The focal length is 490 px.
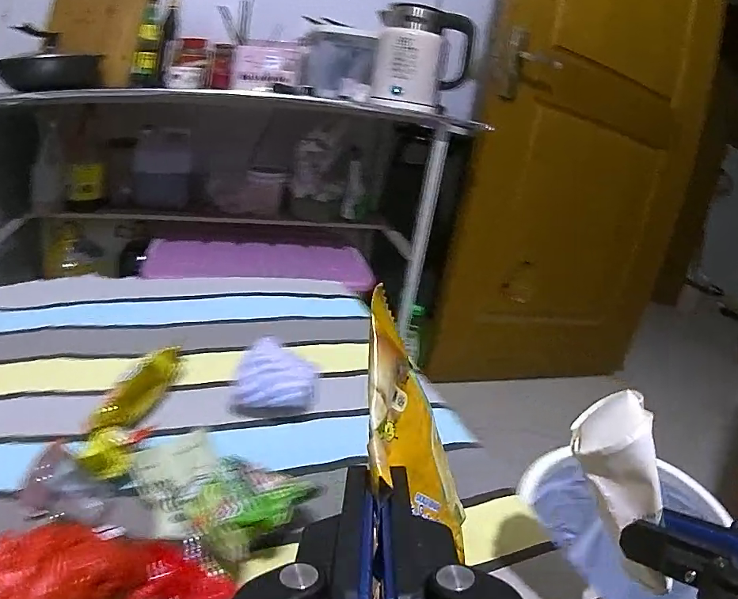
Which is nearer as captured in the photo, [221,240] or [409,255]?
[409,255]

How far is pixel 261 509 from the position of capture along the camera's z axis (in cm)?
21.3

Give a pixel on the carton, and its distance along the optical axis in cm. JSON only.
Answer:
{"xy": [620, 472], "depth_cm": 17.2}

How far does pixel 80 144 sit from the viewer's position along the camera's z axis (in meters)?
1.057

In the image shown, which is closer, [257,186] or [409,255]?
[409,255]

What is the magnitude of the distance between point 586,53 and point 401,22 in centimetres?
52.1

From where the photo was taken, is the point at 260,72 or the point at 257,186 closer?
the point at 260,72

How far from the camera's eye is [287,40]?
3.982 feet

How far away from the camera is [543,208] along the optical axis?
123.0cm

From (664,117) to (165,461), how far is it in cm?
153.6

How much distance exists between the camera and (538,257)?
129.5 cm

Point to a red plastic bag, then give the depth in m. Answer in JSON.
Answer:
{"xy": [52, 578], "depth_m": 0.147}

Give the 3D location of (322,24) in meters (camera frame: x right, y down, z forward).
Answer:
(-0.113, -0.667, 1.039)

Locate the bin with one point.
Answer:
[531, 488]

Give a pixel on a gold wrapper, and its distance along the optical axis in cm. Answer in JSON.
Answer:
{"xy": [141, 392], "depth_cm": 31.1}

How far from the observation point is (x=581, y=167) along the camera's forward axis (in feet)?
3.962

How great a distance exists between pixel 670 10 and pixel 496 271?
1001 mm

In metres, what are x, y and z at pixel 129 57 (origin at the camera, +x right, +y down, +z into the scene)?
(-0.619, -0.648, 1.047)

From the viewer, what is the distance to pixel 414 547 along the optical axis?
0.085 meters

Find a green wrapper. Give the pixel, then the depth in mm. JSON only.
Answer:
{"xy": [250, 500], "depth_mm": 218}

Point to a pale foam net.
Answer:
[275,385]

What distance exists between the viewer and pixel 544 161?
1.169 metres

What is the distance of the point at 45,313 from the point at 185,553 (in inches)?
13.04
